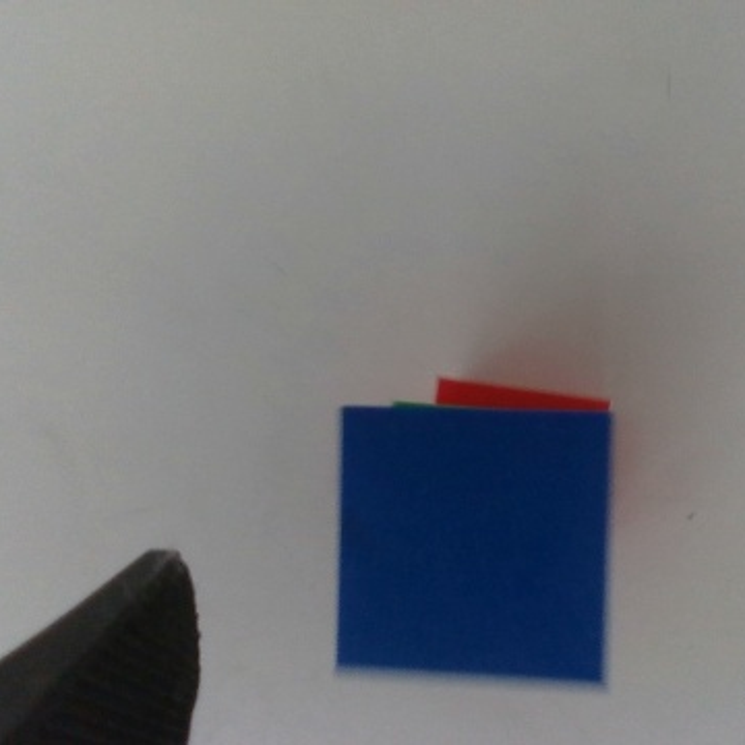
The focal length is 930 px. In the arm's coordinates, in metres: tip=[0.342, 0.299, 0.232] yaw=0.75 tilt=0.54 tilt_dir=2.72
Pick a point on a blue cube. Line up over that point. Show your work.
Blue cube: pixel (477, 543)
Where the gripper would land: (536, 578)
Error right in the image: about -0.012 m
Error up in the image: about 0.007 m
Image right, in the arm's axes = (cos(yaw), sin(yaw)) = (cos(0.75), sin(0.75)) = (0.732, 0.682)
Image up, in the arm's axes = (-sin(yaw), cos(yaw)) = (-0.682, 0.732)
Move = error right * image right + error up * image up = -0.012 * (0.732, 0.682) + 0.007 * (-0.682, 0.732) = (-0.014, -0.003) m
Goal = tip + move = (0.342, 0.299) + (-0.014, -0.003) = (0.328, 0.296) m
Distance to move = sqrt((-0.014)^2 + (-0.003)^2) = 0.014 m
Already lined up (within 0.02 m)? 0.014 < 0.02, so yes
